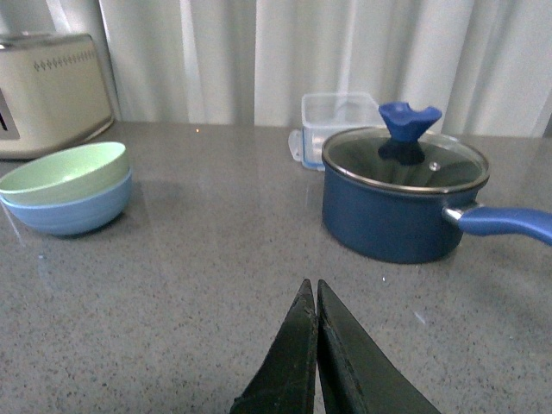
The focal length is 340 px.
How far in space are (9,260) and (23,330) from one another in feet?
0.381

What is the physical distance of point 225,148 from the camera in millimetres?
632

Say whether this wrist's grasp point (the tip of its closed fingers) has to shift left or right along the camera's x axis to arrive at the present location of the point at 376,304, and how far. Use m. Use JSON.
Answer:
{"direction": "right", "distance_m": 0.080}

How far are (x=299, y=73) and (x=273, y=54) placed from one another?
6.4 cm

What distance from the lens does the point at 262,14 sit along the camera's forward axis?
625mm

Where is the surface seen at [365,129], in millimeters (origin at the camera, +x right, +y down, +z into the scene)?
(108, -99, 416)

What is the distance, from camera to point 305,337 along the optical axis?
0.074m

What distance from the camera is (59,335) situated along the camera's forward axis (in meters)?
0.276

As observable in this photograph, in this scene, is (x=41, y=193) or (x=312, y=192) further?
(x=312, y=192)

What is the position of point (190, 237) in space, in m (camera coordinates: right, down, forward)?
(-0.098, 0.030, 0.390)

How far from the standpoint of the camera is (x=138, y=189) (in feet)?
1.626

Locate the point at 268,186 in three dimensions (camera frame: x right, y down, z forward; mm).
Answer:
(-11, -35, 498)

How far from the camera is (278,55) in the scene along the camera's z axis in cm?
66.4

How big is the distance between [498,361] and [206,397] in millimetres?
213

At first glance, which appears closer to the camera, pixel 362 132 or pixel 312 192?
pixel 362 132

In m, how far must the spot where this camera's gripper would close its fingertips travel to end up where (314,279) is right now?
0.235

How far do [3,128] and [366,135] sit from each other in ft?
1.822

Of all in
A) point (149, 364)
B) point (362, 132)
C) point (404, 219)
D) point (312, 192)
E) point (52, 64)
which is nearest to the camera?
point (149, 364)

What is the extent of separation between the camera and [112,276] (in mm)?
335

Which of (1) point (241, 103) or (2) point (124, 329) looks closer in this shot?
(2) point (124, 329)

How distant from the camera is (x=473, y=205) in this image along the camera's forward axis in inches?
12.15

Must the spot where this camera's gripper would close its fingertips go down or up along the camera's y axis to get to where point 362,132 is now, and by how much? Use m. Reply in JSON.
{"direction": "up", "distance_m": 0.117}

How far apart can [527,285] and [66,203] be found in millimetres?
455

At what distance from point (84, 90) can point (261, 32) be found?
0.353 meters

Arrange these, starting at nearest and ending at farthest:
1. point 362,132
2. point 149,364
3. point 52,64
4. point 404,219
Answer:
point 149,364 < point 404,219 < point 362,132 < point 52,64

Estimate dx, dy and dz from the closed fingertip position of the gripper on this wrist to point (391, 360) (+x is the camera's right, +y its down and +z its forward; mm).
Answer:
(77, 88, 153)

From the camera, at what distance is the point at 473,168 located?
1.089 feet
